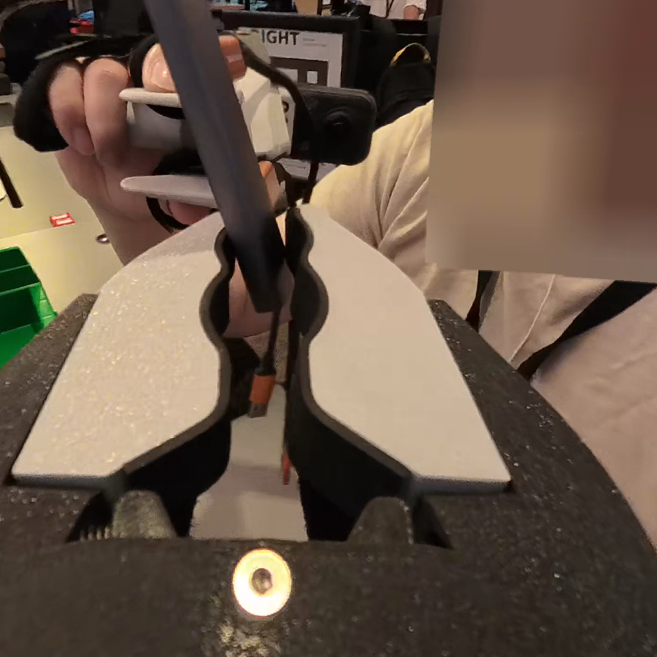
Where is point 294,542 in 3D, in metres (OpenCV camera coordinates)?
(-0.005, 0.023, 0.058)

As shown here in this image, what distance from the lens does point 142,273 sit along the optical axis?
95 millimetres

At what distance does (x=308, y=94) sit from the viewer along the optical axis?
0.862 ft

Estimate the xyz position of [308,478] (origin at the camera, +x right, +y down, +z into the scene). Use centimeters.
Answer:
(-0.4, 2.2, 8.1)

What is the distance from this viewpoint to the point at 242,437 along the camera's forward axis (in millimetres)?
468

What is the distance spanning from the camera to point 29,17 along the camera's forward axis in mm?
1504

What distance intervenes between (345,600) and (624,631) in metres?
0.030

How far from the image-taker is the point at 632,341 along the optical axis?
32.7 centimetres

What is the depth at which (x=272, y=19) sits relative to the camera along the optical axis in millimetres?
707

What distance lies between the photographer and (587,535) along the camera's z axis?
2.66 inches

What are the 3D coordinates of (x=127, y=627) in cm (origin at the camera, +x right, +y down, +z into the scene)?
(-2.0, 2.8, 4.9)

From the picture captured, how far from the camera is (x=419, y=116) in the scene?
1.442 ft

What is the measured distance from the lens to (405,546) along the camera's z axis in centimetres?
5.9
